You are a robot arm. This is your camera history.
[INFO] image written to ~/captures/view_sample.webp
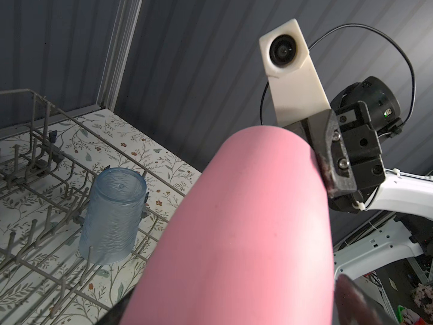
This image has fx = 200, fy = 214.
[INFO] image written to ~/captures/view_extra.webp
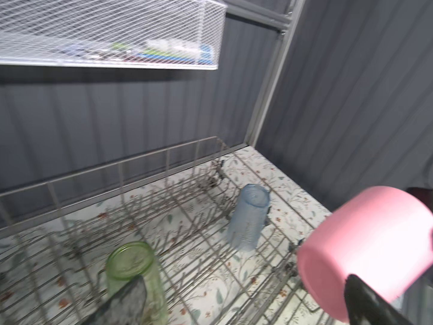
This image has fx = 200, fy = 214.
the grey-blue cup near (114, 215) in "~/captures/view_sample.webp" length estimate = 6.1 inches
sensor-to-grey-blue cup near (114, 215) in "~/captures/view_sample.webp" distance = 11.2 inches
